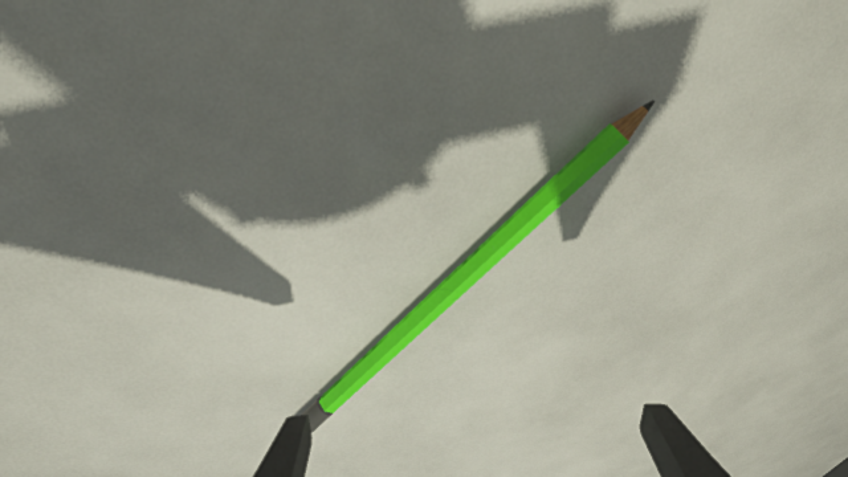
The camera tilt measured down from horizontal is 47°.
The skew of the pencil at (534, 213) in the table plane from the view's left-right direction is 47°.
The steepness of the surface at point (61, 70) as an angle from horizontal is 0°.
